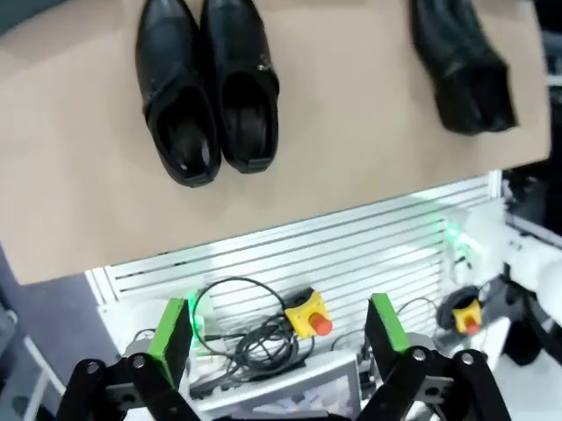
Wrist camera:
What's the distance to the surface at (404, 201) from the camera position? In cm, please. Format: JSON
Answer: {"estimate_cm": 68.5}
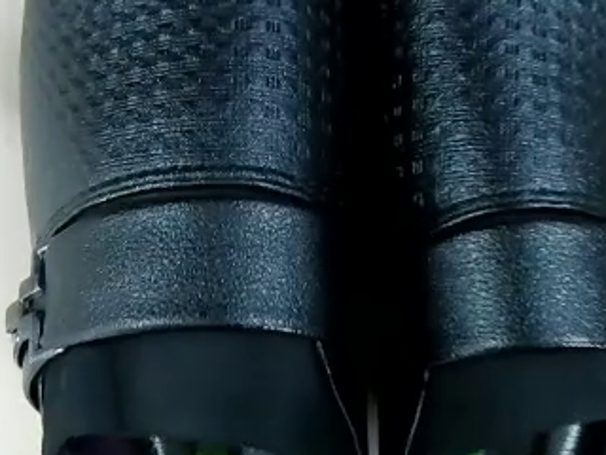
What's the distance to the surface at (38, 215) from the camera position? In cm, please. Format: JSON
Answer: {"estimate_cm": 12.7}
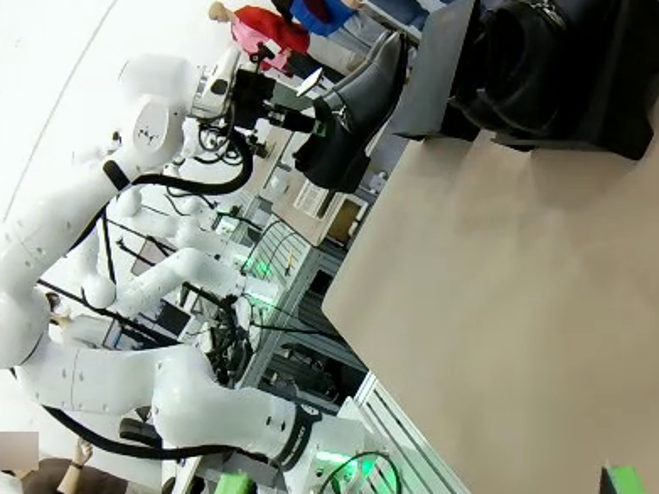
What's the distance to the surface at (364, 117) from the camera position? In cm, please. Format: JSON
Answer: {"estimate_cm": 91.8}
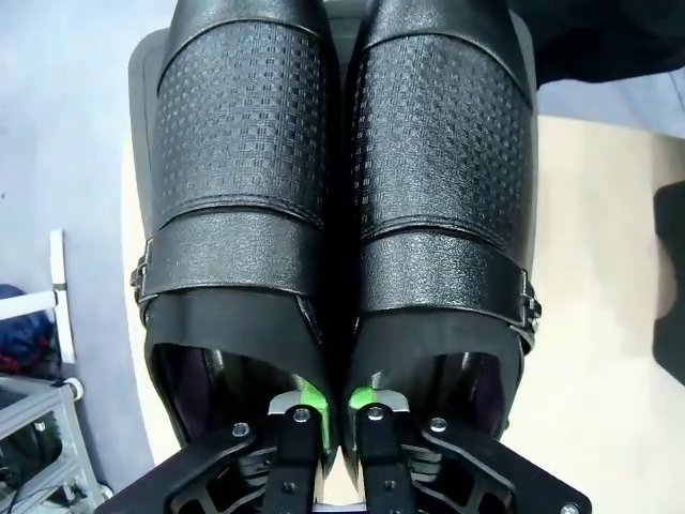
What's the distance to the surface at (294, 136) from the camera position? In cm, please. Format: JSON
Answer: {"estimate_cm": 11.5}
